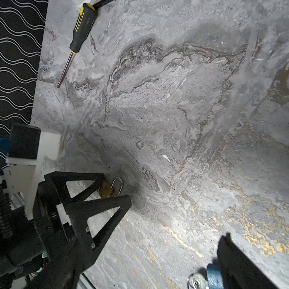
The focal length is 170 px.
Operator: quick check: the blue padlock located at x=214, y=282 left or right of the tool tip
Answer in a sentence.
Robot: Relative to the end effector, the blue padlock located at x=214, y=282 falls on the right.
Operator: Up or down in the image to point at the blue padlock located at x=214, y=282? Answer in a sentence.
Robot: As shown by the wrist cam, the gripper reaches the blue padlock located at x=214, y=282 in aim by moving down.
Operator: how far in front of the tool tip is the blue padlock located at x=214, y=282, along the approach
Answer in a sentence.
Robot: Only counting the approach direction, the blue padlock located at x=214, y=282 is forward of the fingertip plane by 1.3 inches.
